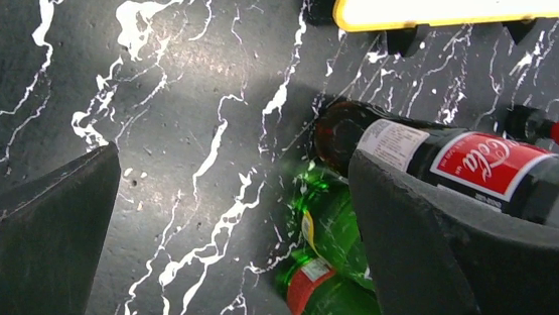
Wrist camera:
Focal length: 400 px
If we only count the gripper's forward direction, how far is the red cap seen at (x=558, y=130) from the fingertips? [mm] 148 millimetres
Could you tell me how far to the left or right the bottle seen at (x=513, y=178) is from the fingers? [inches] right 5.2 inches
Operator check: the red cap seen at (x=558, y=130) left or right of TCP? right
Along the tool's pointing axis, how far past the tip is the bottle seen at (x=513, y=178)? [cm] 1.2 centimetres
